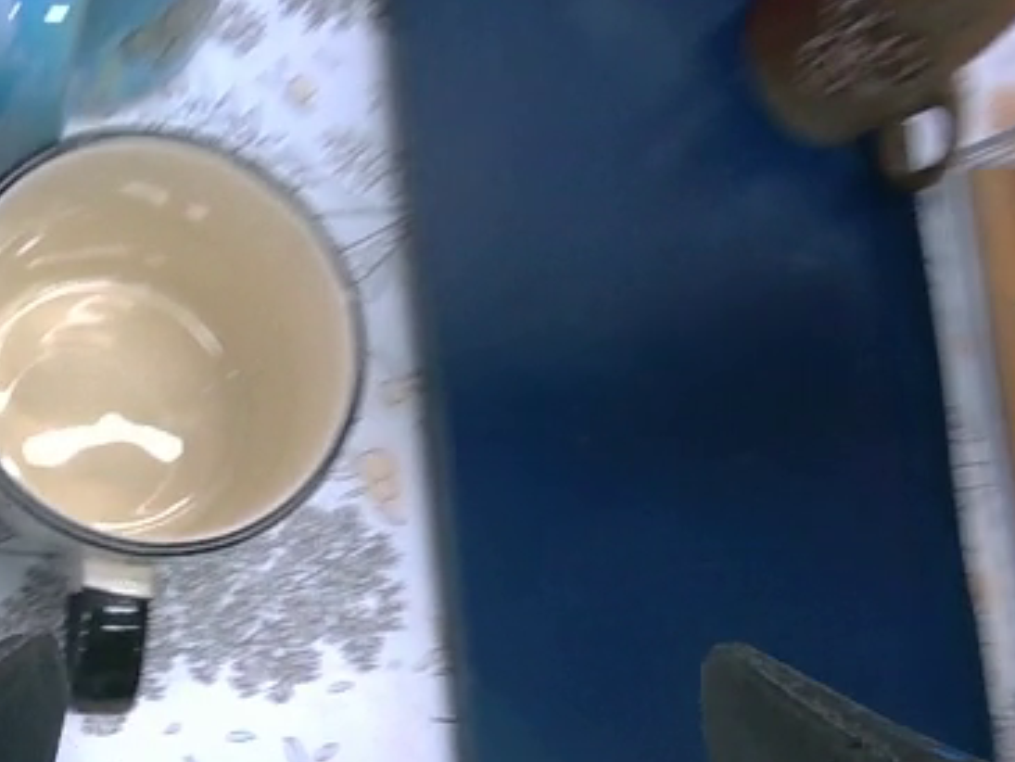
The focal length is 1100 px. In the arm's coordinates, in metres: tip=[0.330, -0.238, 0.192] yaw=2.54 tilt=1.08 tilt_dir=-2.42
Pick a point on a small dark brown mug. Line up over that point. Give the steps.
Small dark brown mug: pixel (860, 40)
Spot straight below the gripper: (130, 683)
Offset right in the picture ≈ 0.219 m
Offset up in the picture ≈ 0.213 m
Picture right, in the arm's axes = (cos(yaw), sin(yaw)) = (cos(2.54), sin(2.54)) = (-0.824, 0.566)
Picture up, in the arm's axes = (-sin(yaw), cos(yaw)) = (-0.566, -0.824)
Move = offset right × picture right + offset up × picture up = 0.219 × (-0.824, 0.566) + 0.213 × (-0.566, -0.824) = (-0.301, -0.052) m
Goal = tip + move = (0.330, -0.238) + (-0.301, -0.052) = (0.029, -0.290) m
Distance to move = √((-0.301)² + (-0.052)²) = 0.305 m
Lined up already (within 0.02 m)? 0.305 ≥ 0.02, so no
